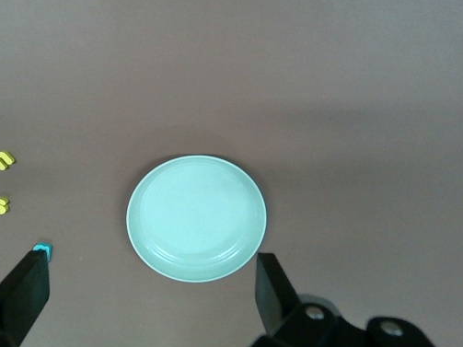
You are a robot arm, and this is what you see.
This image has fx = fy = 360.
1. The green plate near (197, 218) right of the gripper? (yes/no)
Yes
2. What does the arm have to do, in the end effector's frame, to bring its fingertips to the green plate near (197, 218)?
41 mm right, 111 mm down, 351 mm forward
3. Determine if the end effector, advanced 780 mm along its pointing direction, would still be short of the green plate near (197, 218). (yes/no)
No
